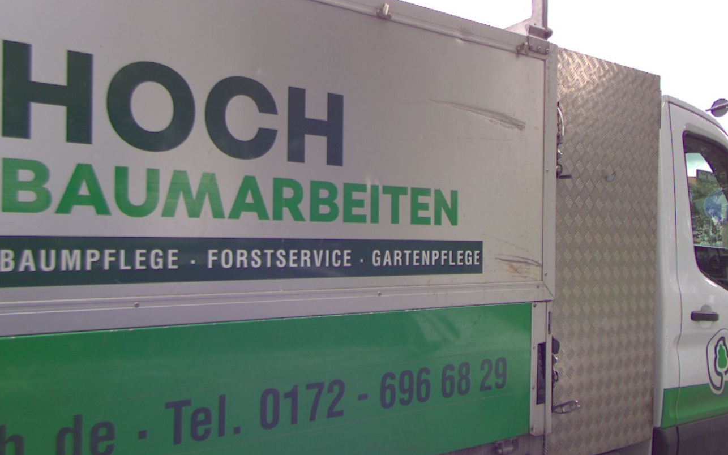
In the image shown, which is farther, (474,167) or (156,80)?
(474,167)

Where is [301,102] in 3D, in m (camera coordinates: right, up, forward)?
(-0.15, 0.28, 1.29)

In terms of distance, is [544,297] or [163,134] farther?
[544,297]

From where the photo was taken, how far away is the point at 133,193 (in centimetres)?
124

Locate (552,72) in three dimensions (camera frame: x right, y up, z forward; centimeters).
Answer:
(71, 56, 214)

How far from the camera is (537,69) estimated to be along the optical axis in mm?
2085

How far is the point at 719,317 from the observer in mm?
2805

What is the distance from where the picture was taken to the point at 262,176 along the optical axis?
1247 millimetres

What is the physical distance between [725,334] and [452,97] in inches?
79.8

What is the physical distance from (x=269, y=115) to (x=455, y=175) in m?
0.68

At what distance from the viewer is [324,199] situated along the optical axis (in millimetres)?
1422

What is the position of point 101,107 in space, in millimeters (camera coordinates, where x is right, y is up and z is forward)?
(-502, 221, 1046)

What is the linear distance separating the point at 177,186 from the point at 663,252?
7.68 ft

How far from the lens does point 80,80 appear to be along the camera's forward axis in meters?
1.01

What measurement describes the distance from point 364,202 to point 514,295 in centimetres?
76

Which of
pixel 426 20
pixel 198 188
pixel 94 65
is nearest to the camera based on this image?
pixel 94 65

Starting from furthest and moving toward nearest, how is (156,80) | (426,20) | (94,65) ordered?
(426,20), (156,80), (94,65)

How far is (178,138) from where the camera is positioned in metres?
1.15

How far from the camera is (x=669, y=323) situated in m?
2.49

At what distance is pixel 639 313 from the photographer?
92.9 inches

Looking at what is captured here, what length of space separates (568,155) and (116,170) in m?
1.57

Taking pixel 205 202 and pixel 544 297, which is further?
pixel 544 297

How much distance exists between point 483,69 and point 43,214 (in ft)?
4.43
